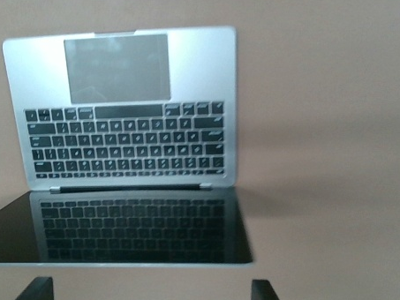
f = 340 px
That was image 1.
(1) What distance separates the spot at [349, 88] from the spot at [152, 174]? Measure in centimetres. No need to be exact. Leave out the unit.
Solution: 29
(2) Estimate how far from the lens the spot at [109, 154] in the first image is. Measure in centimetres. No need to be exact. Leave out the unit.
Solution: 47
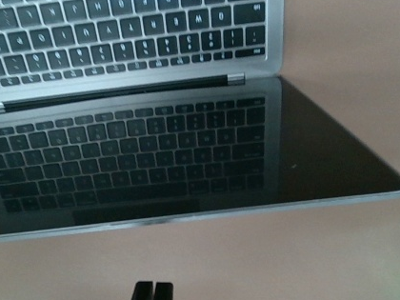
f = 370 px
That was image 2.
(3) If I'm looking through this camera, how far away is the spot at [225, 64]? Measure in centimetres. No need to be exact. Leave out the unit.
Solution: 33
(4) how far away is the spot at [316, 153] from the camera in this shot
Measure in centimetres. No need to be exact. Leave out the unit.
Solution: 20
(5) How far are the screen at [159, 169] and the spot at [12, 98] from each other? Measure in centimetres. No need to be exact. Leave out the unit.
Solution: 20
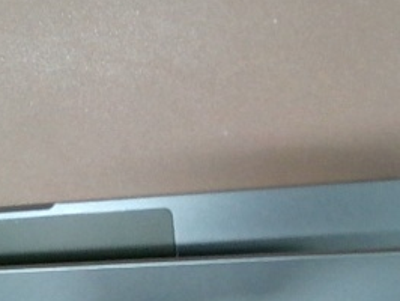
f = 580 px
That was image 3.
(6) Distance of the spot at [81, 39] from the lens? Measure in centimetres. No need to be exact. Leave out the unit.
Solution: 20
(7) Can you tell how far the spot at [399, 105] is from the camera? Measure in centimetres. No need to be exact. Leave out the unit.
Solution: 19
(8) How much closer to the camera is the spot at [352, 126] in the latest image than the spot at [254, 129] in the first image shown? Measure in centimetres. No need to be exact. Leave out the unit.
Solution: 28
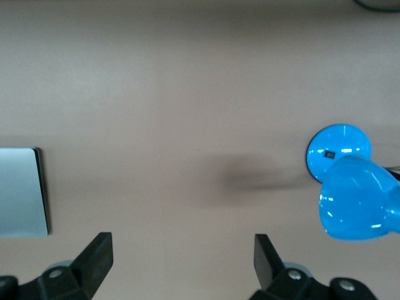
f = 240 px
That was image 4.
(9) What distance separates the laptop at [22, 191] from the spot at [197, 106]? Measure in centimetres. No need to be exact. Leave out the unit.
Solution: 44
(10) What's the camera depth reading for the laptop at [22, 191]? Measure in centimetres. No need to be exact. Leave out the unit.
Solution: 54
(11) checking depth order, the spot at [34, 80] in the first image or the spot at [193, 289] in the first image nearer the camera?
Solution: spot at [34, 80] in the first image
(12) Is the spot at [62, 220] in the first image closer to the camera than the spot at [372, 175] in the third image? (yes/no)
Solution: No
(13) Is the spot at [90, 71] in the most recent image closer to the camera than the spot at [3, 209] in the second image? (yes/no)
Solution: No
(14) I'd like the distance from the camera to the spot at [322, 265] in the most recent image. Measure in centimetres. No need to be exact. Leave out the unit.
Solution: 59
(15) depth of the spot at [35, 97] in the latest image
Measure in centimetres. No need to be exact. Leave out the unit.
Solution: 51
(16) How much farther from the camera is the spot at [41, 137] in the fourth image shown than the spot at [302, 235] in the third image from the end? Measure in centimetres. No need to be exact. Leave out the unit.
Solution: 8
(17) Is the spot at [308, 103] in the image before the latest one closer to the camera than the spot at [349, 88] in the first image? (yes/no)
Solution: Yes
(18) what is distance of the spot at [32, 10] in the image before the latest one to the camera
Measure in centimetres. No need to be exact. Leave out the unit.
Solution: 20
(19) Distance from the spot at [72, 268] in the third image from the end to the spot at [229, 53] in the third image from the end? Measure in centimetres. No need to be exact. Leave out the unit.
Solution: 30
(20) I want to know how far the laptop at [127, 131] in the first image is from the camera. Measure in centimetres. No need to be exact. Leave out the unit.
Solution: 47
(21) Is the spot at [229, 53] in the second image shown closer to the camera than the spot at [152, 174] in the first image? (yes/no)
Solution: Yes
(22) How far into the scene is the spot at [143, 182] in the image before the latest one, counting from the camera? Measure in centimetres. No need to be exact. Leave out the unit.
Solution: 20
